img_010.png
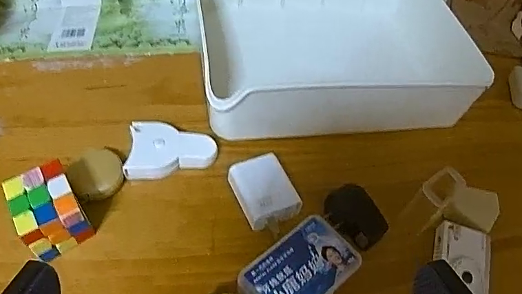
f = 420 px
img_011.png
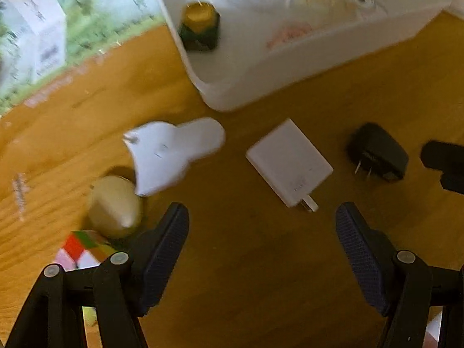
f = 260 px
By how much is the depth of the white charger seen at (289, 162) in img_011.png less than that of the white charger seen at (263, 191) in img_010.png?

6.5 inches

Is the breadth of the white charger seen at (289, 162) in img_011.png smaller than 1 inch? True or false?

False

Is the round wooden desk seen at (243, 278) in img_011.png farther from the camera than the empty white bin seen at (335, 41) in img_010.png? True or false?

False

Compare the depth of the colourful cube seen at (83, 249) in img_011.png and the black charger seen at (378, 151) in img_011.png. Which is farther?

The black charger

